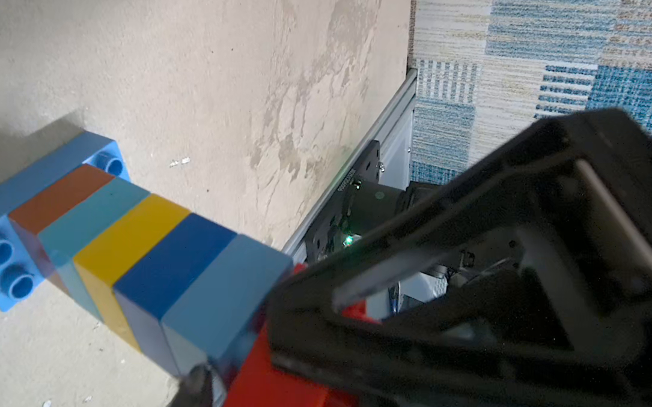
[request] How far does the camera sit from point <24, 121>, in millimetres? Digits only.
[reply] 137
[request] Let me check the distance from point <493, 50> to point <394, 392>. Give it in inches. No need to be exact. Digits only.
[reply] 25
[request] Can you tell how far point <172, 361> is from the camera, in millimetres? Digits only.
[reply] 113
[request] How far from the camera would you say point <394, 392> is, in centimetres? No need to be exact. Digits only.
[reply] 9
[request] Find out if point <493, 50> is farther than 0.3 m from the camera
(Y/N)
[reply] Y
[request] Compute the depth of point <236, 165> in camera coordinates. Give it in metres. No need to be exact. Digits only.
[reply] 0.27
